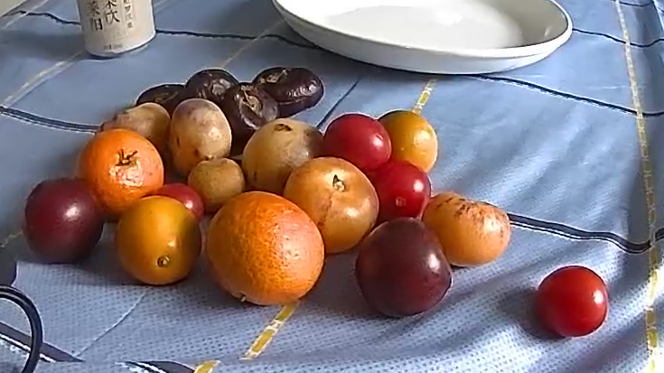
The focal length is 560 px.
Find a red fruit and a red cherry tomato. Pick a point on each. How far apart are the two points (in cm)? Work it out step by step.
Red fruit: at (61, 210), depth ≈ 22.3 cm
Red cherry tomato: at (573, 293), depth ≈ 21.6 cm
Gap across the image ≈ 22.3 cm
Depth gap = 22.3 − 21.6 = 0.7 cm
Straight-line distance = √(gap across the image² + depth gap²) = √(22.3² + 0.7²) = 22.3 cm
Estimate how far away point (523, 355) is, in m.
0.217
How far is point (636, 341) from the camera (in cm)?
21.5
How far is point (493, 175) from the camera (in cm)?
31.2
